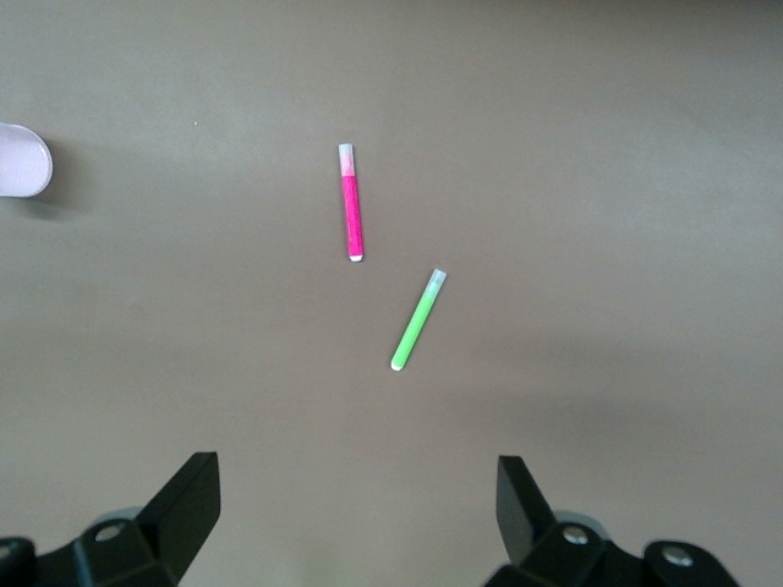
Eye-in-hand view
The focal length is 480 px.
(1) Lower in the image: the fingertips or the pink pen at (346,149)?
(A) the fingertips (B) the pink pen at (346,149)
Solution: (A) the fingertips
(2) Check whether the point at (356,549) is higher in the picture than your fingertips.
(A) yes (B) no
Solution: (B) no
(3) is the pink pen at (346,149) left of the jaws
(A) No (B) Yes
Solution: (B) Yes
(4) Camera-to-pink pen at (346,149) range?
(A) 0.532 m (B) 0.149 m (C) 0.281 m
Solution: (A) 0.532 m
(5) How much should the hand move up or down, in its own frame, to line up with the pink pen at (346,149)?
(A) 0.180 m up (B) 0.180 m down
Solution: (A) 0.180 m up
